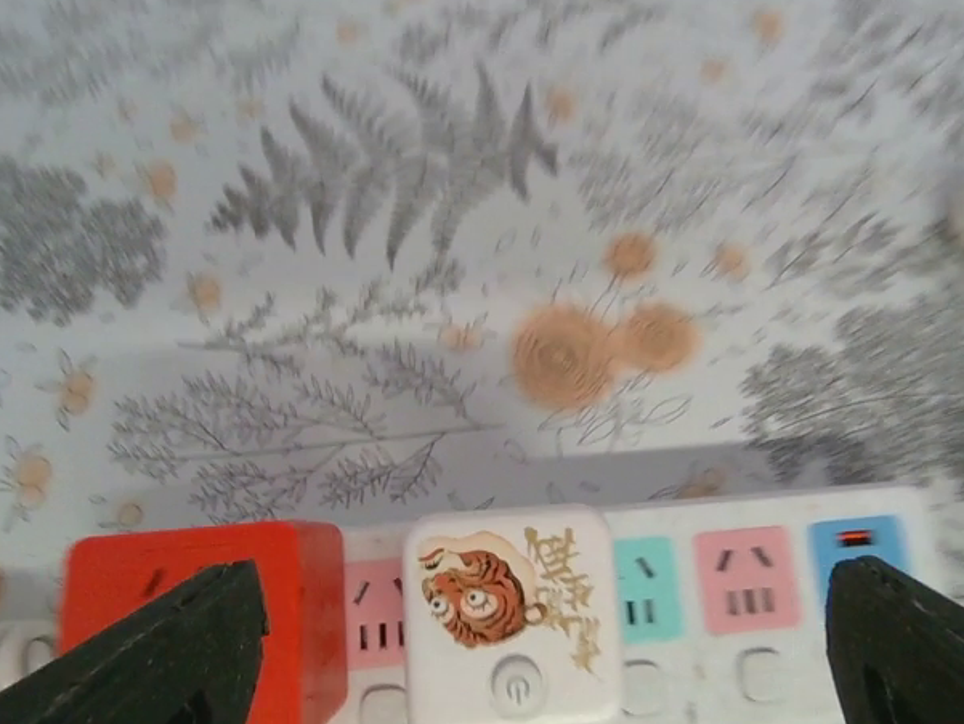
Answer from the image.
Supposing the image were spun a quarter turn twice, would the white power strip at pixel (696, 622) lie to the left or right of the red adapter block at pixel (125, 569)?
Left.
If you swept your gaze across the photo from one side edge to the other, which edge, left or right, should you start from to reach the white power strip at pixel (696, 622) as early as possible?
Right.
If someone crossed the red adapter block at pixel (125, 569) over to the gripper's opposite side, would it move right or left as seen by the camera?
Right.
